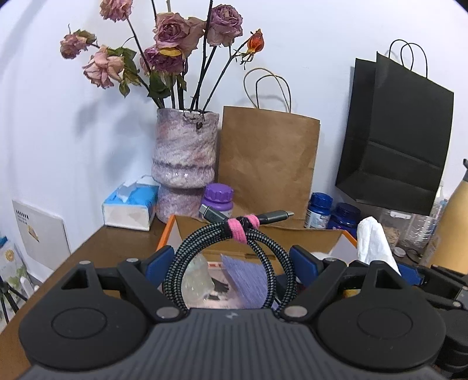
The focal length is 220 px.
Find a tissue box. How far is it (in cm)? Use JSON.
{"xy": [132, 205], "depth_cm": 38.9}
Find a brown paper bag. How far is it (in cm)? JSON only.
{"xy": [266, 164], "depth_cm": 42.5}
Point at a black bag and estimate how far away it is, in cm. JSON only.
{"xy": [401, 131], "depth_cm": 34.0}
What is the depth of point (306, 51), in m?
0.398
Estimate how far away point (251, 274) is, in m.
0.305
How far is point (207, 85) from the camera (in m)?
0.445
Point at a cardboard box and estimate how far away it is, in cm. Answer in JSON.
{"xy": [171, 231], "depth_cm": 31.1}
